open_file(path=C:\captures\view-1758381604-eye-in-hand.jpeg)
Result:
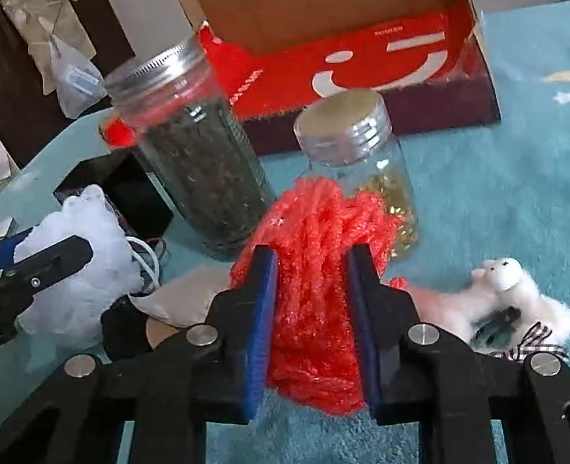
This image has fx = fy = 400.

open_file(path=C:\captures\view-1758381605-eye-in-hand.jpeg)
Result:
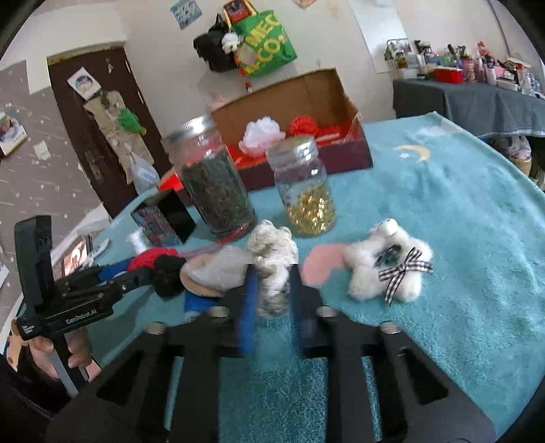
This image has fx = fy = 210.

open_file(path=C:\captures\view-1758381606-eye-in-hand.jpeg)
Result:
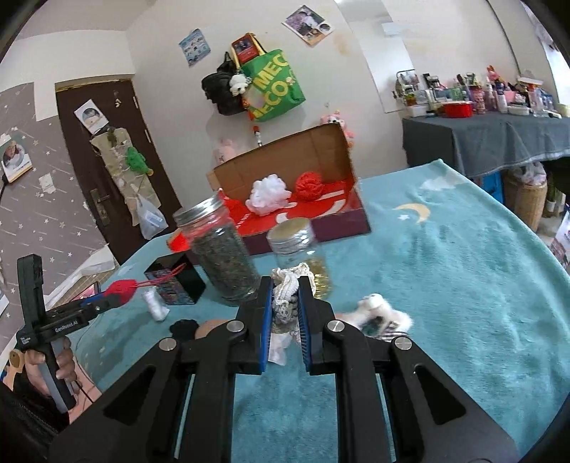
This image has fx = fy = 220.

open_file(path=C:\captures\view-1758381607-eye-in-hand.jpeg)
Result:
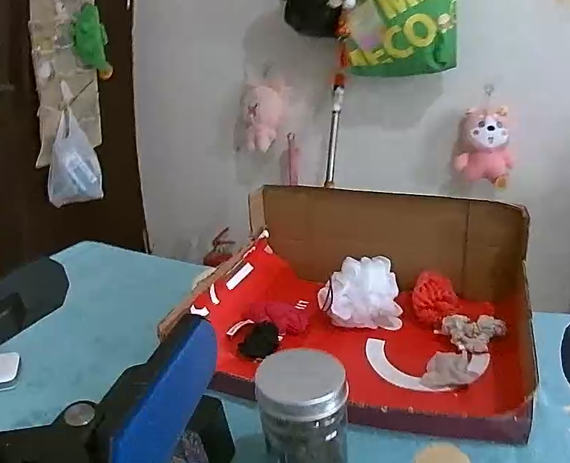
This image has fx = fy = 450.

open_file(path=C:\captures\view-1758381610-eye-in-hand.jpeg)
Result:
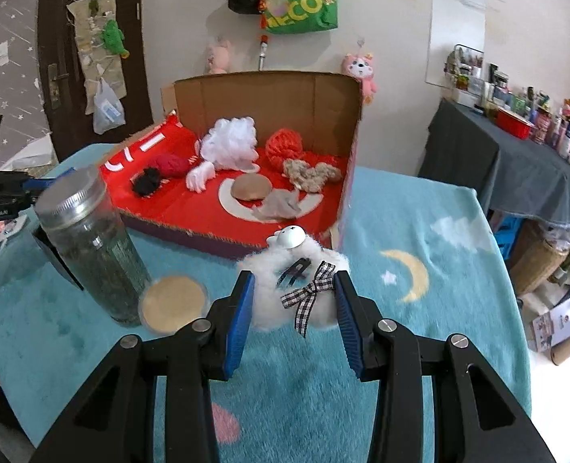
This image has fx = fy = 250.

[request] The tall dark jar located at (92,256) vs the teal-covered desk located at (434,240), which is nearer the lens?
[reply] the tall dark jar
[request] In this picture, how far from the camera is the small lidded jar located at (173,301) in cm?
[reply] 11.4 cm
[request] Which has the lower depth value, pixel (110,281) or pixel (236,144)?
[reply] pixel (110,281)
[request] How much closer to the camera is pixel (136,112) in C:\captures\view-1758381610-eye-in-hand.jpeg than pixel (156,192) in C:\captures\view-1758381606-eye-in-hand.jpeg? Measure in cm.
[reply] 22.8 cm
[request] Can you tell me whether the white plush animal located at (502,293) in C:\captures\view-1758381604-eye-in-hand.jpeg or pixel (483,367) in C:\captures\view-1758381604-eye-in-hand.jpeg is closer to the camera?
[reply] pixel (483,367) in C:\captures\view-1758381604-eye-in-hand.jpeg
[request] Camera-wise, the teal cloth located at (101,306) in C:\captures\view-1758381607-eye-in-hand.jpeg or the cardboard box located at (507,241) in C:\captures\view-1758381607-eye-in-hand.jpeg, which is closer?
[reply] the cardboard box
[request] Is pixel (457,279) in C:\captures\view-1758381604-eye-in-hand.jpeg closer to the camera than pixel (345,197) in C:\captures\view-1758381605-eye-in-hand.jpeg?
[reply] yes
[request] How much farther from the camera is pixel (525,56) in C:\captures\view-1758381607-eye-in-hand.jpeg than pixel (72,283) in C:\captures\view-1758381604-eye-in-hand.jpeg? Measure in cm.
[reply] 93.9 cm
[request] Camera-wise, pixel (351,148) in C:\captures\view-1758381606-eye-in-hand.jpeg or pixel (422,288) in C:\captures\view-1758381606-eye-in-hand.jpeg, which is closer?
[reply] pixel (422,288) in C:\captures\view-1758381606-eye-in-hand.jpeg
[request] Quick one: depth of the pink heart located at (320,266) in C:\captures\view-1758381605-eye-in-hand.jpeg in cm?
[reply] 15.1 cm
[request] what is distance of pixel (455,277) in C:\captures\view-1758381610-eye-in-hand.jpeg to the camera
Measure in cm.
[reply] 20.7 cm
